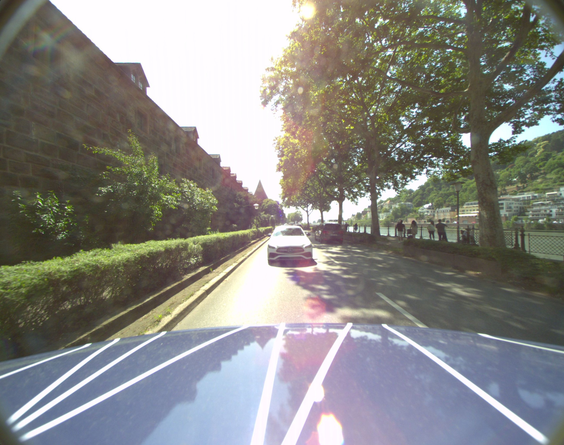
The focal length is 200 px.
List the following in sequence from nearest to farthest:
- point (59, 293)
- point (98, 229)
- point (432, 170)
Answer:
point (59, 293) → point (98, 229) → point (432, 170)

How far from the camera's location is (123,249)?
848 centimetres

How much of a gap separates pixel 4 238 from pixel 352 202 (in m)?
48.8

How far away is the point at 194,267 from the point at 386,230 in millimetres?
23006

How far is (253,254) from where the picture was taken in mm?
10745

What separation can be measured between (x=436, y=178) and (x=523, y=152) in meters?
6.76

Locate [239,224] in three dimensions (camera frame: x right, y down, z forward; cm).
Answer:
(-622, 5, 2804)

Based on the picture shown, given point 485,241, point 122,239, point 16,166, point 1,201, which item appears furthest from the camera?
point 122,239

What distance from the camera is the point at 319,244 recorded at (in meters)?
16.1

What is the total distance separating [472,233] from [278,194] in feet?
194

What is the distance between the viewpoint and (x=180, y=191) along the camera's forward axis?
12660 mm

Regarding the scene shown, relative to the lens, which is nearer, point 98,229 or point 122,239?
point 98,229

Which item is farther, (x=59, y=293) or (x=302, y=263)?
(x=302, y=263)

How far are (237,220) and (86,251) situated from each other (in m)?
23.8

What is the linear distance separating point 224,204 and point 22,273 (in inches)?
858

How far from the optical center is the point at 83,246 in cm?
602

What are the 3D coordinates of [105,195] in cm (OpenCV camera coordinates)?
(-612, -103, 684)

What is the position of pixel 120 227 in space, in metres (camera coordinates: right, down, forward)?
(-7.19, 0.12, 8.73)

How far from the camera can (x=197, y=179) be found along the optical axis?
18466 mm

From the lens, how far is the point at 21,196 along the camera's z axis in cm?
598

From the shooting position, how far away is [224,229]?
27.1 m

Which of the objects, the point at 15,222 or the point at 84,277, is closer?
the point at 84,277

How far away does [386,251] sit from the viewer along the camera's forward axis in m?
11.7
